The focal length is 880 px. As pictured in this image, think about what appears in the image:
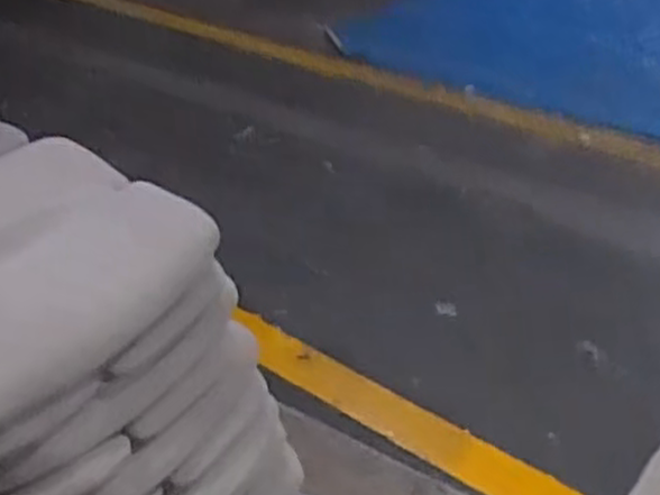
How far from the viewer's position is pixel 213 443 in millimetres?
1162

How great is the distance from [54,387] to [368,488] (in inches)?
35.83

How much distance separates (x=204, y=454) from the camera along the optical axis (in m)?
1.154

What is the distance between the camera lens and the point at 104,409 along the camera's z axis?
1.023 metres

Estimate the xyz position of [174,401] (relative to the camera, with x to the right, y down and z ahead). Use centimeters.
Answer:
(-19.2, 19.0, 108.5)

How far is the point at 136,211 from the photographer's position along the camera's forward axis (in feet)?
3.674

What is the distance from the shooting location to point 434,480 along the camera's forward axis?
68.98 inches

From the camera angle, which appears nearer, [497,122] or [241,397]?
[241,397]

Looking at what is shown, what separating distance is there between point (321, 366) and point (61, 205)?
1.034 m

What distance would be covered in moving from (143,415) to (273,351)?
1.022 meters

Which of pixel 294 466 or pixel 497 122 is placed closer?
pixel 294 466

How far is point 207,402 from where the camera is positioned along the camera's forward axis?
44.39 inches

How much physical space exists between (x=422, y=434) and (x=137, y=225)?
983mm

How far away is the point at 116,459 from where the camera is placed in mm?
1061

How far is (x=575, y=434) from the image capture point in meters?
2.105

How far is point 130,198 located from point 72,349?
0.786 ft

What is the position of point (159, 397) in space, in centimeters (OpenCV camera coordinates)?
(-20.6, 18.3, 106.7)

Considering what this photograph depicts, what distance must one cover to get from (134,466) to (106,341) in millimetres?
184

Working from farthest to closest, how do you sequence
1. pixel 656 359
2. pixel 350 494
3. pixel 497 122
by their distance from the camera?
pixel 497 122
pixel 656 359
pixel 350 494

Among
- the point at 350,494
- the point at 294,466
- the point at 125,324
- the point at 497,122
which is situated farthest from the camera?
the point at 497,122

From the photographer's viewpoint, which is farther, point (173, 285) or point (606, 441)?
point (606, 441)

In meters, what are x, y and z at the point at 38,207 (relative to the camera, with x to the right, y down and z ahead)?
(-0.380, -0.052, 1.157)

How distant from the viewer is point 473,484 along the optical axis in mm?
1761
